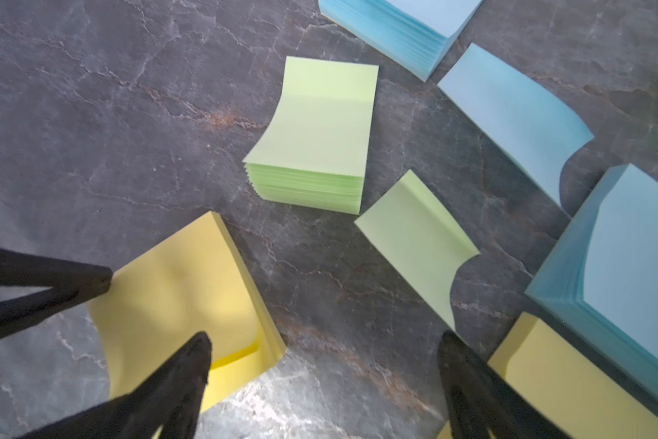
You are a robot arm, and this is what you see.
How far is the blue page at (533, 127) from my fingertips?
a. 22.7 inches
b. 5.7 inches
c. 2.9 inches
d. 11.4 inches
b
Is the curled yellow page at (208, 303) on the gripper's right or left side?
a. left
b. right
a
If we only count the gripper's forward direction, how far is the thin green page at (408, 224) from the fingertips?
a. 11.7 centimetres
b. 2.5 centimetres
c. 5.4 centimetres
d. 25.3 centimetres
c
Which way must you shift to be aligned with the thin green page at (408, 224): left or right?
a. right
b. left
a
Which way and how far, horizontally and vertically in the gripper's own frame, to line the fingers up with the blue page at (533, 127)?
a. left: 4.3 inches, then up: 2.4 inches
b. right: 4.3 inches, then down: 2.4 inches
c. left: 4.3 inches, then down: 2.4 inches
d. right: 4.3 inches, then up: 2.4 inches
d
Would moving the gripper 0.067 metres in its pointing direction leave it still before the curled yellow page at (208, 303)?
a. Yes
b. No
b
